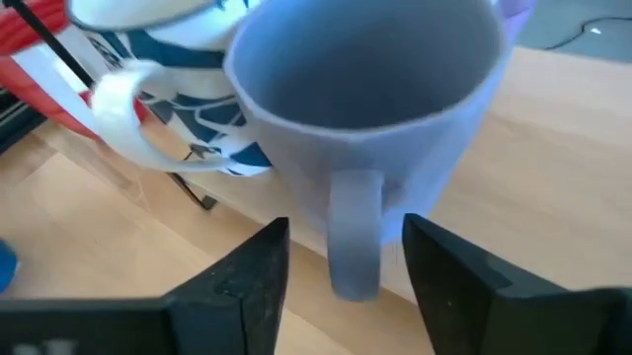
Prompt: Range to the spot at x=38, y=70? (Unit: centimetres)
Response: Approx. 22.4 centimetres.

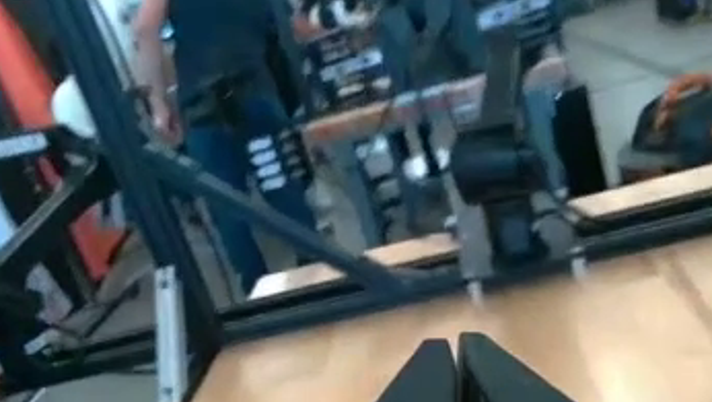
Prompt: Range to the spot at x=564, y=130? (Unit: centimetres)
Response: Approx. 248.0 centimetres.

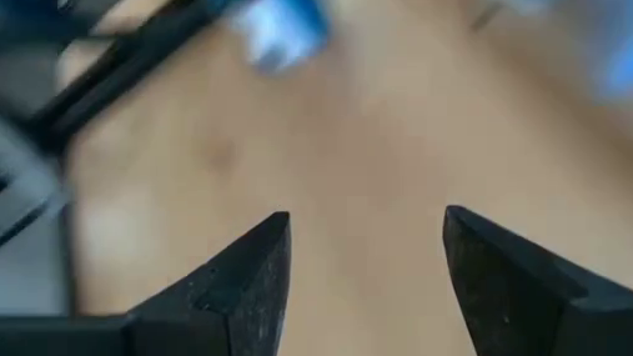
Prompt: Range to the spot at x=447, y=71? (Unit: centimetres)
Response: Approx. 34.8 centimetres.

